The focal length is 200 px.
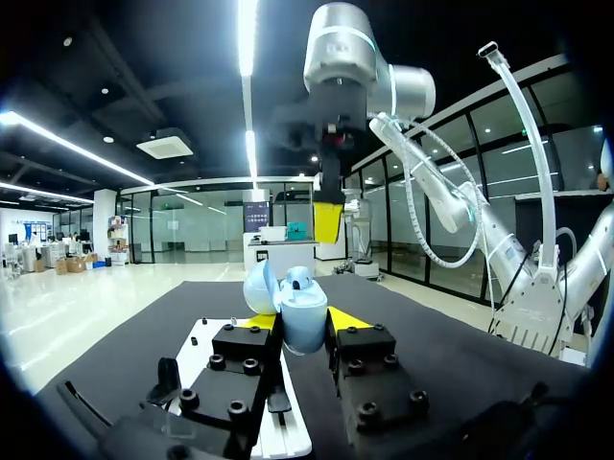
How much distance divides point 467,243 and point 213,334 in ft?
8.920

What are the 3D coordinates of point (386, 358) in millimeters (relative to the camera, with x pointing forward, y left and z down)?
(66, -30, 51)

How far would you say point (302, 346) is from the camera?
101 mm

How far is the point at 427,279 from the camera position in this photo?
8.421ft

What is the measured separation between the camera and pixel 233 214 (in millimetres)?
4602

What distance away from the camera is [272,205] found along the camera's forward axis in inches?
176.36

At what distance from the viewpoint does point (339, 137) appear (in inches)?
7.31

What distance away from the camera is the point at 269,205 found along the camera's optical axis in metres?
4.442

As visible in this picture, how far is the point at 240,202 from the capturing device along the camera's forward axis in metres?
4.657

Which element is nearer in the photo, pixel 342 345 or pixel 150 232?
pixel 342 345

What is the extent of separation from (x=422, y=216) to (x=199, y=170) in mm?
4522

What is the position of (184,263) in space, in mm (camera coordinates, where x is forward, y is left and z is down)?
(4215, 3064, 722)

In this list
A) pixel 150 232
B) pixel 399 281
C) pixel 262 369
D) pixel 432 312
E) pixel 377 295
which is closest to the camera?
pixel 262 369

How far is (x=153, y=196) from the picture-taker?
4.174m

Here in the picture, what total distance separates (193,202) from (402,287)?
15.977 feet

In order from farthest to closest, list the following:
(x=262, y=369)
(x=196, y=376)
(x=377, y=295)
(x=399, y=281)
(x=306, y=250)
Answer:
1. (x=399, y=281)
2. (x=306, y=250)
3. (x=377, y=295)
4. (x=196, y=376)
5. (x=262, y=369)

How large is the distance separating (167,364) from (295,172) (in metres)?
4.780

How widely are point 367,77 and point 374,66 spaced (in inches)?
1.18

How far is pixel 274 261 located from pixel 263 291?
2.487 meters

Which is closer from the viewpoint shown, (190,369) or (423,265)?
(190,369)

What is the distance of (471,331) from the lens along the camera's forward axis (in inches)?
9.29

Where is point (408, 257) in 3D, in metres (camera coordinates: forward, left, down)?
(3.046, -1.614, 0.393)

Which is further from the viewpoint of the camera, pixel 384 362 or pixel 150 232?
pixel 150 232
